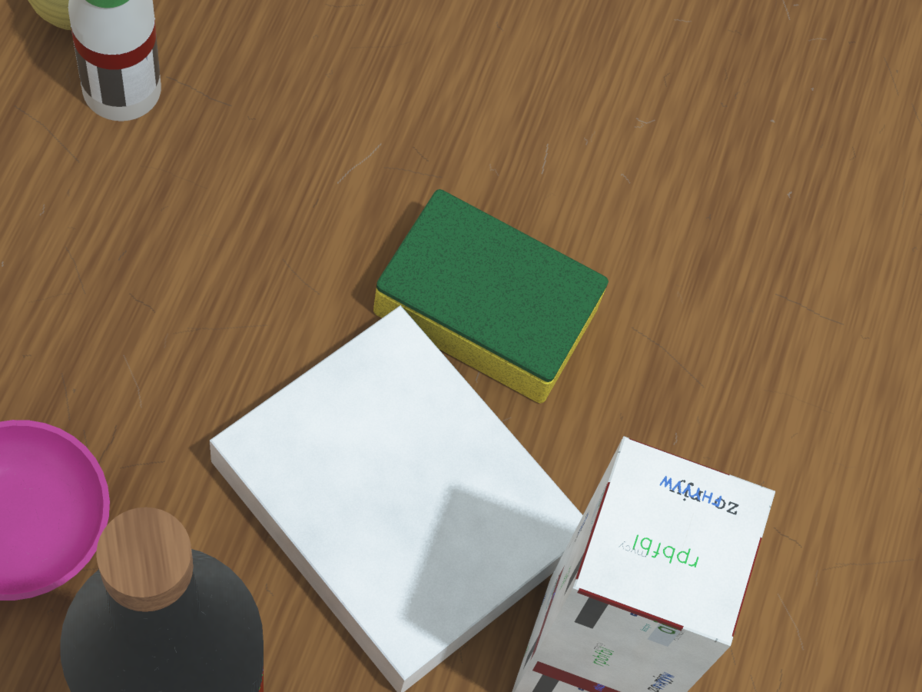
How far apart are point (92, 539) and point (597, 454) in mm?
258

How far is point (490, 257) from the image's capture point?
930 mm

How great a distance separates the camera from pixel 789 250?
0.99 m

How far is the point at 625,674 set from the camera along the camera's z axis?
0.77m

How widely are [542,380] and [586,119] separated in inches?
6.96

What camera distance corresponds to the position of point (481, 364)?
93.3 cm

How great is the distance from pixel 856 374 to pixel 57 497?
0.42m

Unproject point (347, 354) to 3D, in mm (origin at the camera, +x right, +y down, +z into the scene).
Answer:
(-57, 4, 904)

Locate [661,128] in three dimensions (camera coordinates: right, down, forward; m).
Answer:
(0.113, -0.122, 1.013)

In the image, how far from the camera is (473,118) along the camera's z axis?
100.4 cm

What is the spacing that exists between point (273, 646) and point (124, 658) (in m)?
0.24

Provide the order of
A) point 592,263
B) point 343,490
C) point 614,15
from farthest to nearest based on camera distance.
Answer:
point 614,15, point 592,263, point 343,490

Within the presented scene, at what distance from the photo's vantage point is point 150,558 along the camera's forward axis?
1.890 ft

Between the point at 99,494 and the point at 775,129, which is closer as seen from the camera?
the point at 99,494

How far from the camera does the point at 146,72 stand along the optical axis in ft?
3.12

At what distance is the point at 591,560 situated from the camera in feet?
2.28

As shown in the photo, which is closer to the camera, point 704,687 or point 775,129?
point 704,687
